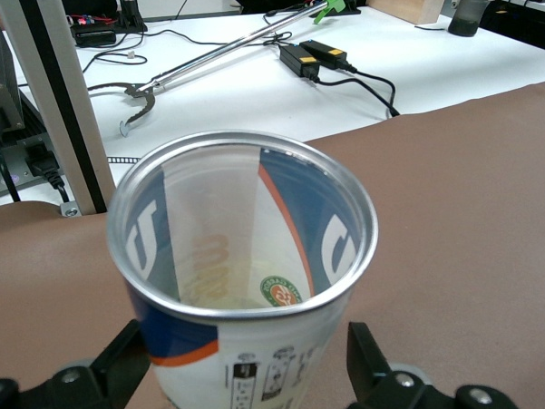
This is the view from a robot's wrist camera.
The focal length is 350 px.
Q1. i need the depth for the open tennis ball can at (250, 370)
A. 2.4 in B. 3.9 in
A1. B

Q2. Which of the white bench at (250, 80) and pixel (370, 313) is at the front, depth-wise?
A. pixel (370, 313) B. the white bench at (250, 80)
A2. A

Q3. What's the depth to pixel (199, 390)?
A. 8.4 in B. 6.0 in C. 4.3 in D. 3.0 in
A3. C

